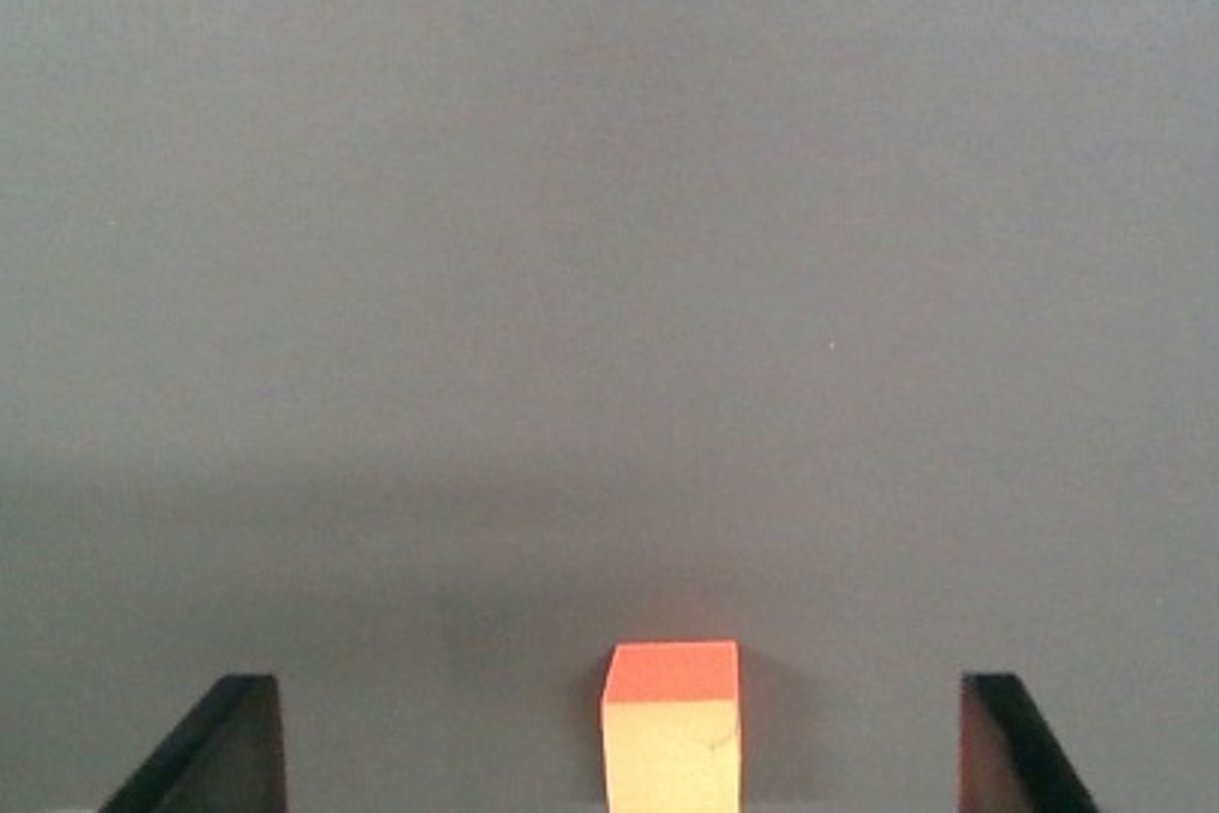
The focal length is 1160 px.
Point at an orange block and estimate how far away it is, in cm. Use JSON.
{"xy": [670, 703], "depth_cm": 52.9}
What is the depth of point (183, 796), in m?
0.12
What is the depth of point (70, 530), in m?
0.59
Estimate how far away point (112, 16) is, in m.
0.55
